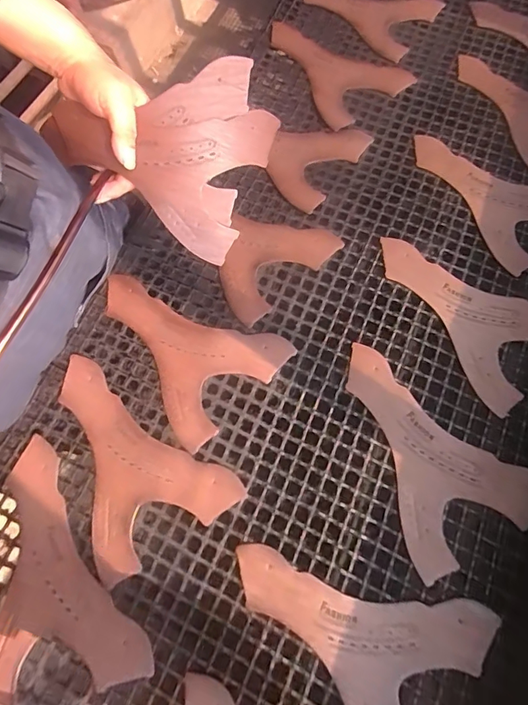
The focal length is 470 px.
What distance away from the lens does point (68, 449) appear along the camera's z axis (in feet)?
1.806

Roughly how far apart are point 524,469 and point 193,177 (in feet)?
1.453

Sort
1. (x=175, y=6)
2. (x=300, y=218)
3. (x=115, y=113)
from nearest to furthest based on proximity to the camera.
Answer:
(x=115, y=113), (x=300, y=218), (x=175, y=6)

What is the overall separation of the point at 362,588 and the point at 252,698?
0.132 meters

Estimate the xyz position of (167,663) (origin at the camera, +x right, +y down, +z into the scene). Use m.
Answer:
(-0.088, 0.268, 0.514)

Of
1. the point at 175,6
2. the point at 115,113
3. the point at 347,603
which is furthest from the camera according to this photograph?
the point at 175,6

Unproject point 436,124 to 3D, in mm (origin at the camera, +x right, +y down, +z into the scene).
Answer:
(248, -329, 613)

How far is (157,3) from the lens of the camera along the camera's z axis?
137.6 centimetres

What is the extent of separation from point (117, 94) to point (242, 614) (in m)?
0.494

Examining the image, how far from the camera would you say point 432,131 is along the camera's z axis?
612 mm

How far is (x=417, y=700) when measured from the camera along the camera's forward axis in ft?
1.642

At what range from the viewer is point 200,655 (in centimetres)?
51.5

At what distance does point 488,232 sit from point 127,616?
57.2cm

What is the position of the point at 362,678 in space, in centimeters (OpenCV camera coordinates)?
(8.7, 27.3, 50.4)

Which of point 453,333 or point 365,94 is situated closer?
point 453,333

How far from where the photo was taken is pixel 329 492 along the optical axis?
53.4 centimetres

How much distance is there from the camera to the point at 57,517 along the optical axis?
53.6 cm

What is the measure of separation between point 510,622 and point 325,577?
0.168m

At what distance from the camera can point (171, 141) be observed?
0.393 metres

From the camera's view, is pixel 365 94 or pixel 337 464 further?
pixel 365 94

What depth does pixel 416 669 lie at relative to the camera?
0.505 meters

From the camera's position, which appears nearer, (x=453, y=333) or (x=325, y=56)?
(x=453, y=333)

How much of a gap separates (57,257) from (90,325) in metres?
0.225
